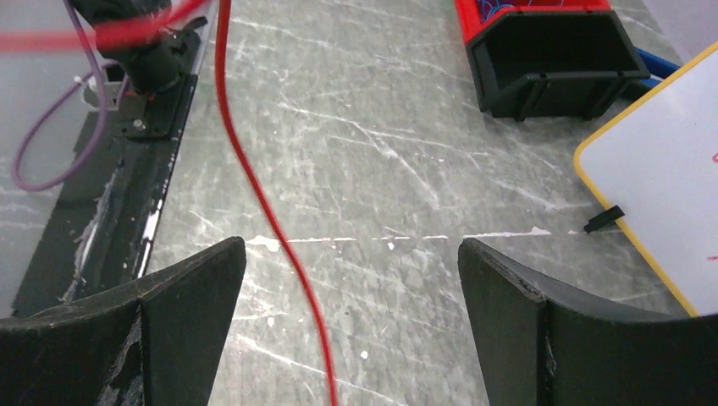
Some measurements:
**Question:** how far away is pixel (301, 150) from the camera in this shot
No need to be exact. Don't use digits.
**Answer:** forty-five centimetres

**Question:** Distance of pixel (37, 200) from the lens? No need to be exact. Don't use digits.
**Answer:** forty-one centimetres

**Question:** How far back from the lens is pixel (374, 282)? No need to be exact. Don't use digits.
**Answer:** thirty-seven centimetres

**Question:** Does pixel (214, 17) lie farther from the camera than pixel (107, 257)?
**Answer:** yes

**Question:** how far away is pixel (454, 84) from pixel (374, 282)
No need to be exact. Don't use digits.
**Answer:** thirty centimetres

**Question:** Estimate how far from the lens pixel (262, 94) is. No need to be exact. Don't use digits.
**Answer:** fifty centimetres

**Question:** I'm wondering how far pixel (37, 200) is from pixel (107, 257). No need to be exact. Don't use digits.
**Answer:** twelve centimetres

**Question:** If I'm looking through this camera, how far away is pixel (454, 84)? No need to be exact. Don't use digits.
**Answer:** fifty-one centimetres

